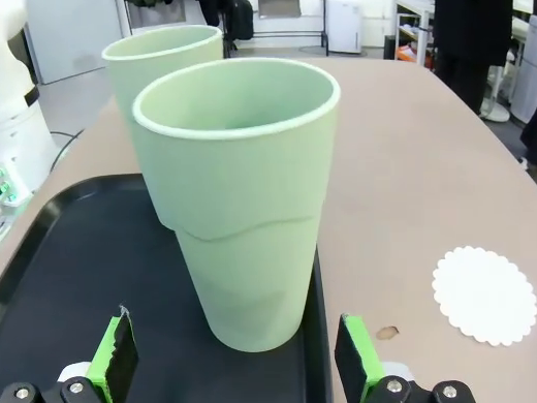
[INFO] gripper opening for the mint-green cup at (238,131): 7.1 centimeters
[INFO] the coaster at (485,297) camera depth: 23.4 centimeters
